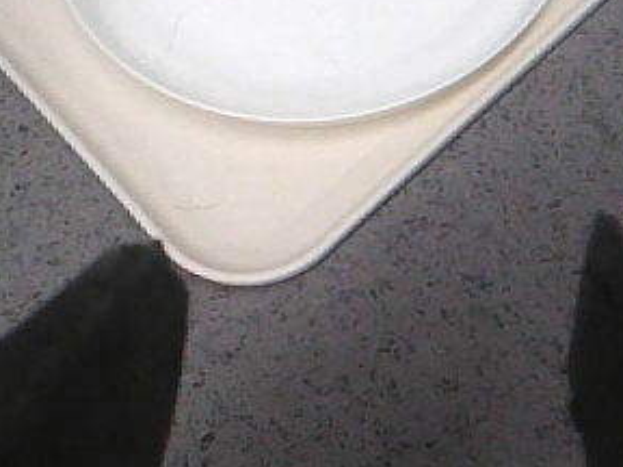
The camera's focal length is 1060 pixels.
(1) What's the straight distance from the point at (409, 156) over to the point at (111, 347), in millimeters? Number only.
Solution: 236
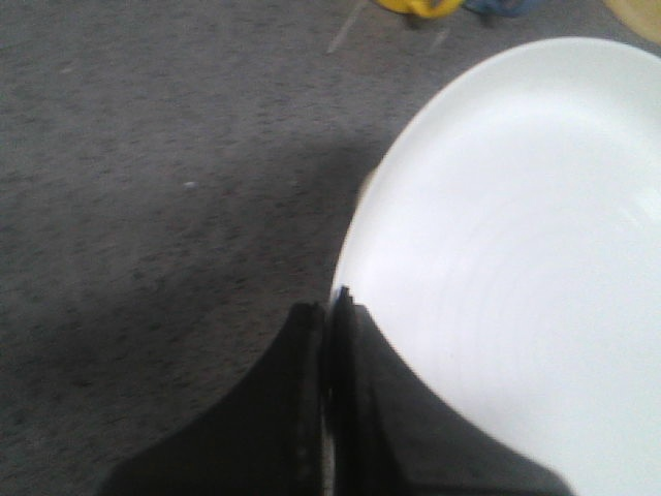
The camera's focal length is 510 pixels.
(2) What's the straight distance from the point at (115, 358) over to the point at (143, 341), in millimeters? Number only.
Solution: 13
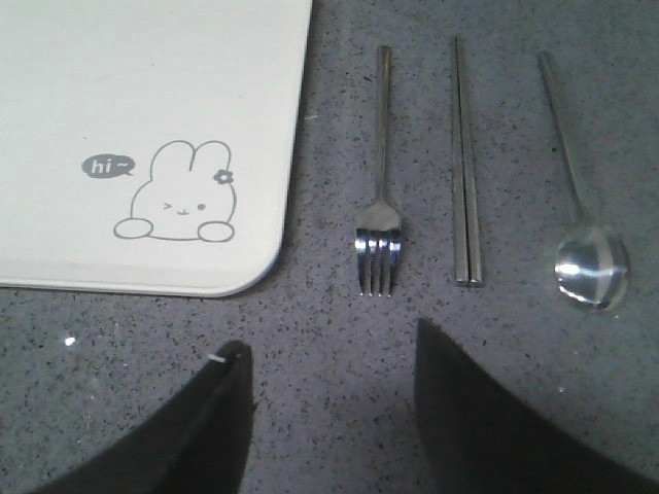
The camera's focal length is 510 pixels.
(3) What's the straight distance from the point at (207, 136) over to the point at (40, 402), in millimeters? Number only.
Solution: 171
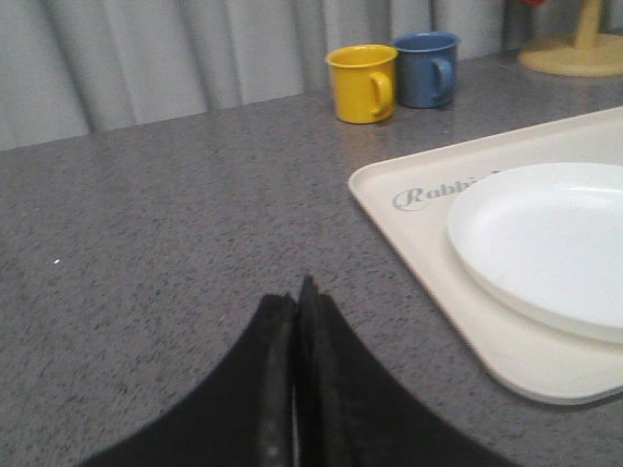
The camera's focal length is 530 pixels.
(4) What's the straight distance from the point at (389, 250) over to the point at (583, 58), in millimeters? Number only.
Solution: 444
